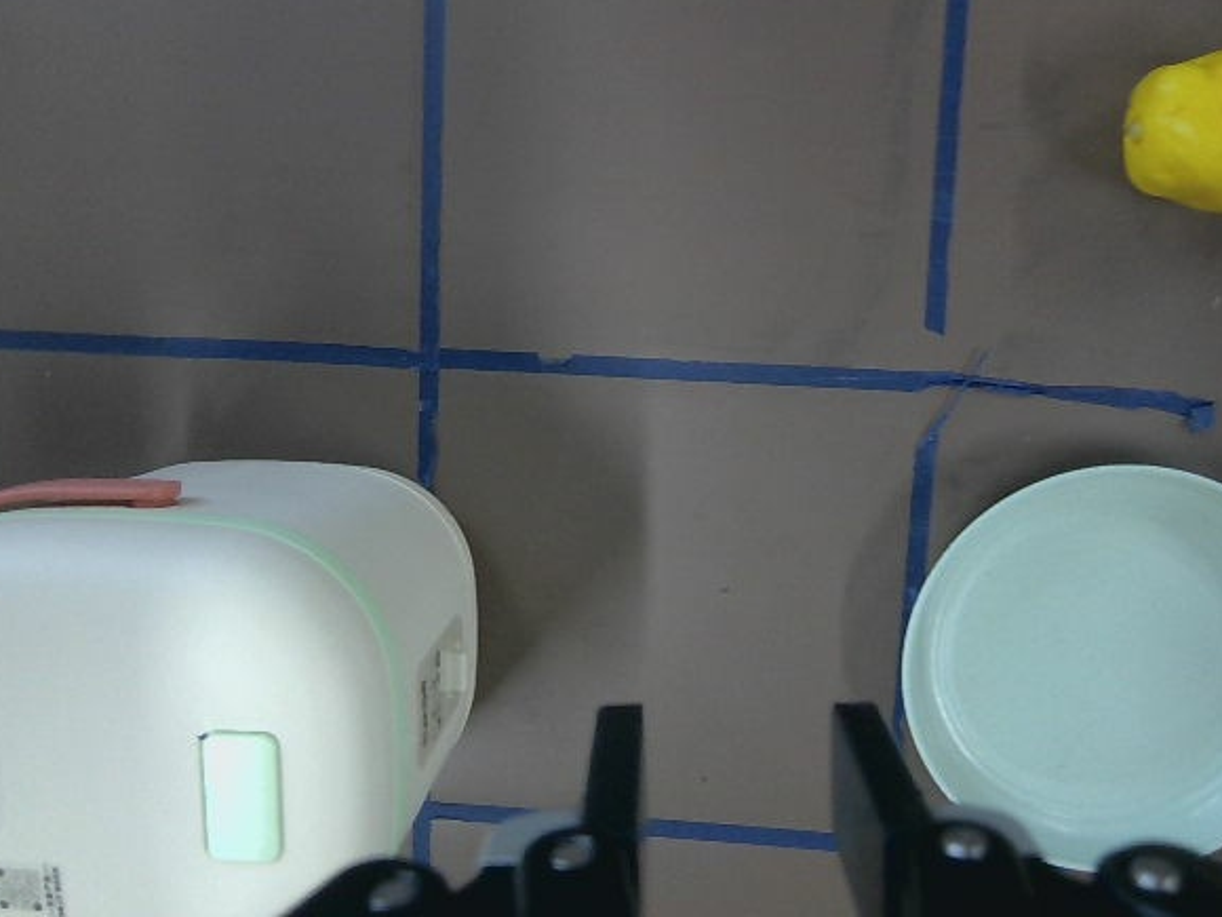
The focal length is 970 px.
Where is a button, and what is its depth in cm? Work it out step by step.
Location: (241, 759)
Endpoints: (203, 796), (279, 796)
Size in the image = 279 − 203 = 76 px
Real size ≈ 2.3 cm
Distance from the camera = focal length × real size / size in the image = 970 × 2.3 / 76 = 29.4 cm
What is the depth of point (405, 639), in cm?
33.2
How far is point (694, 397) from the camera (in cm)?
43.8
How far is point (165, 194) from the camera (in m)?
0.444
